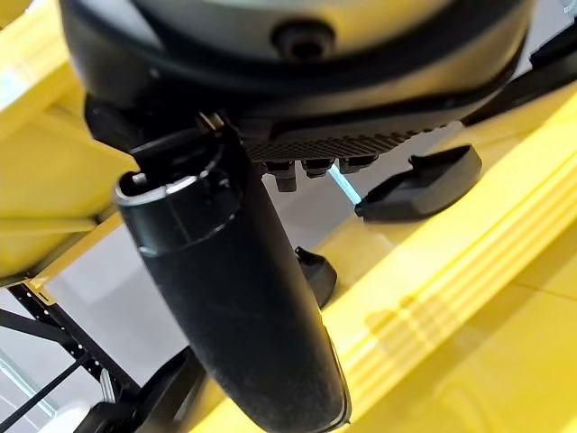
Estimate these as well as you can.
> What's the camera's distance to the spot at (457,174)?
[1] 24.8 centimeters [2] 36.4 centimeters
[2] 36.4 centimeters
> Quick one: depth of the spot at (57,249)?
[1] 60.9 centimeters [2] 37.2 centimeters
[1] 60.9 centimeters
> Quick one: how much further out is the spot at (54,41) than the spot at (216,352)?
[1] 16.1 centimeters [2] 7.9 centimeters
[1] 16.1 centimeters
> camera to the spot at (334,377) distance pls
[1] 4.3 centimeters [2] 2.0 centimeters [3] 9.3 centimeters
[3] 9.3 centimeters
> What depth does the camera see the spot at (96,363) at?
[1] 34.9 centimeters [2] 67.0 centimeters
[2] 67.0 centimeters
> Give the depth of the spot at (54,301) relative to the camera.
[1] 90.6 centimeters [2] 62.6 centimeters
[2] 62.6 centimeters
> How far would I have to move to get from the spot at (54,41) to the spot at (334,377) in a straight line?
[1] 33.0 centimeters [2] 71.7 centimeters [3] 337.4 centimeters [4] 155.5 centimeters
[1] 33.0 centimeters
